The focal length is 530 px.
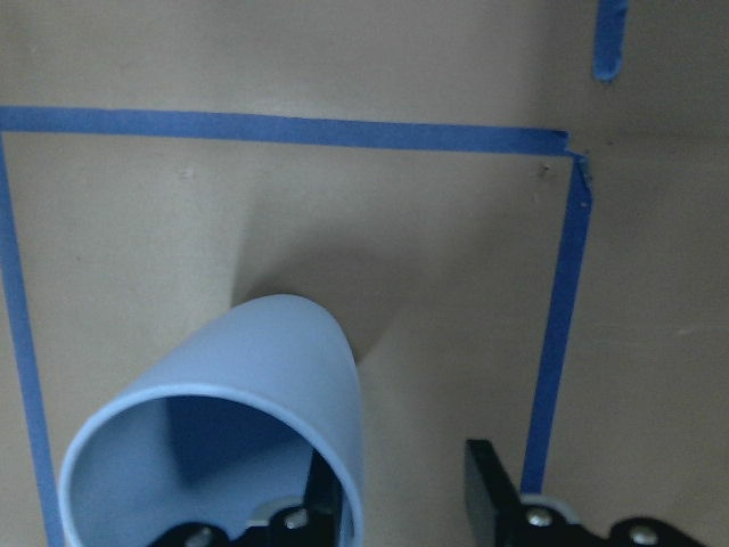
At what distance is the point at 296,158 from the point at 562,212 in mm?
106

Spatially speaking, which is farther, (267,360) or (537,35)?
(537,35)

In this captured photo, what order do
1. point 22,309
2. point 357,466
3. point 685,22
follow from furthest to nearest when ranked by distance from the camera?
point 22,309, point 685,22, point 357,466

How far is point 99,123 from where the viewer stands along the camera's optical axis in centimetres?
20.9

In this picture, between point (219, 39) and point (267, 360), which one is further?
point (219, 39)

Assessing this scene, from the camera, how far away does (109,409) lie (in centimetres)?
13.4

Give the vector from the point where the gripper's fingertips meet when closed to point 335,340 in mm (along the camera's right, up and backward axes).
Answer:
(-25, 32, -43)

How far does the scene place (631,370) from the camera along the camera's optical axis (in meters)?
0.225

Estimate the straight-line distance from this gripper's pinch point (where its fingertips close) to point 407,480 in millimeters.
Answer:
98

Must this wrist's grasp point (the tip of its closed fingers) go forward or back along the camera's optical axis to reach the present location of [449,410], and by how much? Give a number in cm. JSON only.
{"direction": "forward", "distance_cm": 7.6}

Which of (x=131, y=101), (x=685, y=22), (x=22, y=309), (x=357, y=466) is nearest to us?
(x=357, y=466)

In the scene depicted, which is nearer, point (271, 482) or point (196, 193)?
point (271, 482)

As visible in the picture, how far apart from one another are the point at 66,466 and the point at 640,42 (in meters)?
0.225

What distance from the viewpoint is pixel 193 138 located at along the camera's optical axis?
0.208 metres

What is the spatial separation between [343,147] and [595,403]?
0.154 meters

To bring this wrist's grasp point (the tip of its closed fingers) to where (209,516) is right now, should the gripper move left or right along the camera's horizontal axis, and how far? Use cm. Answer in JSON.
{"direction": "left", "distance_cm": 6.6}

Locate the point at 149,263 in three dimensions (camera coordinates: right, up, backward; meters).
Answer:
(-0.094, 0.004, -0.225)

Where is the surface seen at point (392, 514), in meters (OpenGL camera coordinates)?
(0.011, -0.118, -0.256)

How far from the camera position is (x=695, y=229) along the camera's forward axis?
20.6 cm

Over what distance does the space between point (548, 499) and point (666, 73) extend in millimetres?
189

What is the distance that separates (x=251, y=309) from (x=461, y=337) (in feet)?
0.295

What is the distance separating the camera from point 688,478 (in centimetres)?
23.9

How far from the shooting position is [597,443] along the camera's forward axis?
237 millimetres

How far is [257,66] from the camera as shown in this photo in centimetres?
19.8

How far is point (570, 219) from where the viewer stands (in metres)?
0.208

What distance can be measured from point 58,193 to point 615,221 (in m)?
0.226

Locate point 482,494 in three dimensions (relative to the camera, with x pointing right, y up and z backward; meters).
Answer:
(0.029, -0.056, -0.134)
